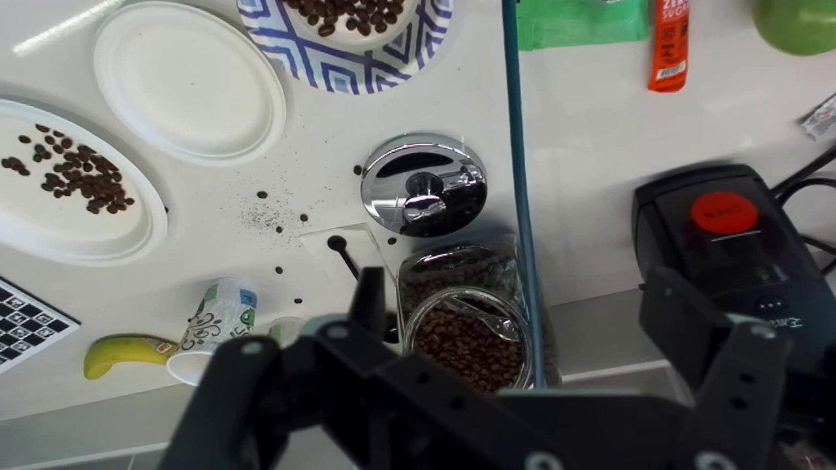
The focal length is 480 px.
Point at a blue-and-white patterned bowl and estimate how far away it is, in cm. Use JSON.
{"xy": [358, 66], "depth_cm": 37.6}
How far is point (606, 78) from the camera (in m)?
0.41
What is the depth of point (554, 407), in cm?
9.2
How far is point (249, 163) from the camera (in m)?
0.47
